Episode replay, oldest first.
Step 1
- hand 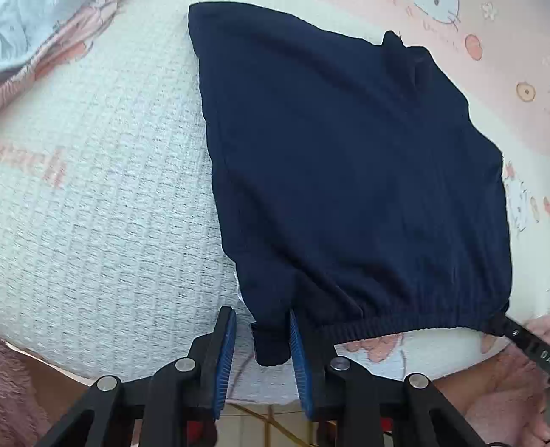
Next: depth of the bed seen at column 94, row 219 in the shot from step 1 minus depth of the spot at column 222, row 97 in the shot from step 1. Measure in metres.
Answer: about -0.022 m
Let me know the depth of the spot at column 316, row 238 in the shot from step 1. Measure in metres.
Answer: about 0.135 m
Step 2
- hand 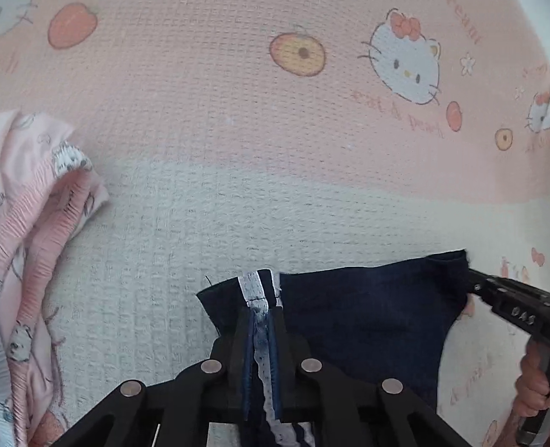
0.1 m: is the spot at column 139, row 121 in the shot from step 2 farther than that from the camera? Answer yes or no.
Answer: yes
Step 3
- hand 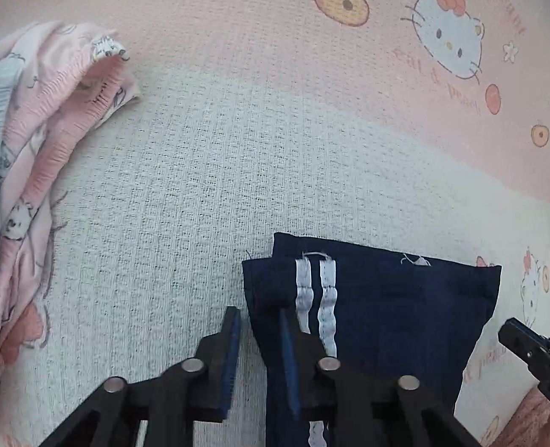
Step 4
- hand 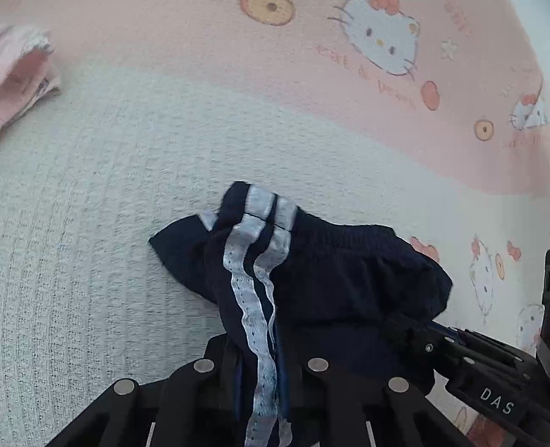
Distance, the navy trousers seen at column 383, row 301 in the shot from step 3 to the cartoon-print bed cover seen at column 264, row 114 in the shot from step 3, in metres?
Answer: about 0.146 m
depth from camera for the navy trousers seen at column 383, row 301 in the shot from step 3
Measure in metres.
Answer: about 0.149 m
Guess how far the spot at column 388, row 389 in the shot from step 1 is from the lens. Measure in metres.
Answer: about 0.062 m
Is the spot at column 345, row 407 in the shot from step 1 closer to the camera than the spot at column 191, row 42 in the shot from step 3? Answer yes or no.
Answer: yes
